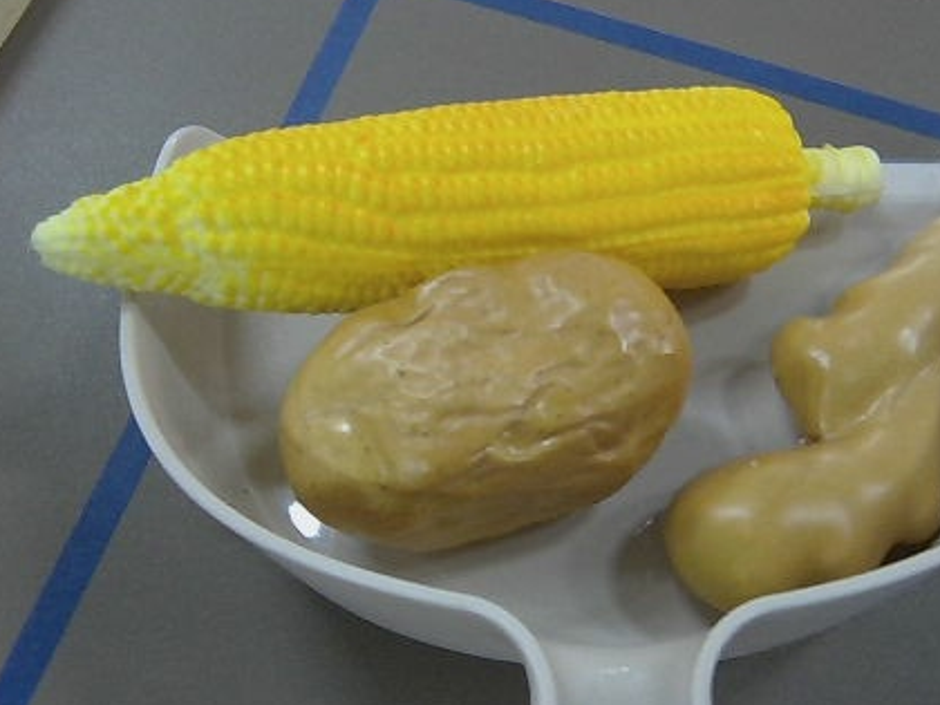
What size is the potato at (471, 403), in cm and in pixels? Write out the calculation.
Actual size ≈ 8.6 cm
Endpoints: (282, 460), (688, 340)
Size in the image = √((688 − 282)² + (460 − 340)²) = 423 px
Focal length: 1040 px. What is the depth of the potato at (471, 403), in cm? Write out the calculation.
Distance from the camera = focal length × actual size ÷ size in the image = 1040 × 8.6 ÷ 423 = 21.1 cm
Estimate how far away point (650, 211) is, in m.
0.233
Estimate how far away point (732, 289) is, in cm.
26.5
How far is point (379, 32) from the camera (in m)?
0.327
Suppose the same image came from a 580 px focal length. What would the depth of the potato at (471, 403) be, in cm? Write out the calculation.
Distance from the camera = focal length × actual size ÷ size in the image = 580 × 8.6 ÷ 423 = 11.8 cm
